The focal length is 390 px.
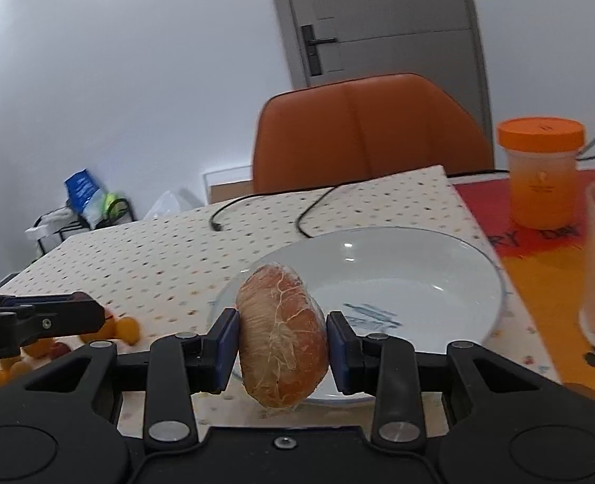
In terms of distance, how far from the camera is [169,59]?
1712 millimetres

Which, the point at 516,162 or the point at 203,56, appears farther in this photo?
the point at 203,56

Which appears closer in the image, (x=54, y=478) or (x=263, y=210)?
(x=54, y=478)

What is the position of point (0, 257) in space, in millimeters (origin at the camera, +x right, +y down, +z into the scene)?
(-2282, 149, 2394)

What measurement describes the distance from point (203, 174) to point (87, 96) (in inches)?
32.21

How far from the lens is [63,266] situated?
0.555 m

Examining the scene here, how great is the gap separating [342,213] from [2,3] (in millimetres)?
2632

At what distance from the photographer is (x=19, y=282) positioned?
530 millimetres

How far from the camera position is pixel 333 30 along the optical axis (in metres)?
1.568

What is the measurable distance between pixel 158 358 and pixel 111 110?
7.029 feet

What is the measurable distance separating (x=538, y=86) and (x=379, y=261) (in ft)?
3.891

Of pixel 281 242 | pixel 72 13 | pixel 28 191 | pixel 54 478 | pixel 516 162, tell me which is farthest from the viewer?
pixel 28 191

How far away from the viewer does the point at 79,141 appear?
1951 millimetres

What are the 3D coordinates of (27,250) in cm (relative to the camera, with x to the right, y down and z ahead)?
(-193.0, 8.4, 233.3)

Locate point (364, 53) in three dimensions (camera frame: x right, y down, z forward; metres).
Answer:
(0.306, -0.836, 1.596)

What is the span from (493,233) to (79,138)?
220.3 cm

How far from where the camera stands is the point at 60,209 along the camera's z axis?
6.572 feet

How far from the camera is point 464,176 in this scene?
0.568 meters

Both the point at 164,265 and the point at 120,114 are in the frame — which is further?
the point at 120,114

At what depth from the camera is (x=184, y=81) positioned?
69.03 inches

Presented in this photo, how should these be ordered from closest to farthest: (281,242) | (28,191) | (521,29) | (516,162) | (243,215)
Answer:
(516,162) < (281,242) < (243,215) < (521,29) < (28,191)

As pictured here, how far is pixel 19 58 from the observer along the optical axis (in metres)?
1.758

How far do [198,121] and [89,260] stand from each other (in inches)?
56.53
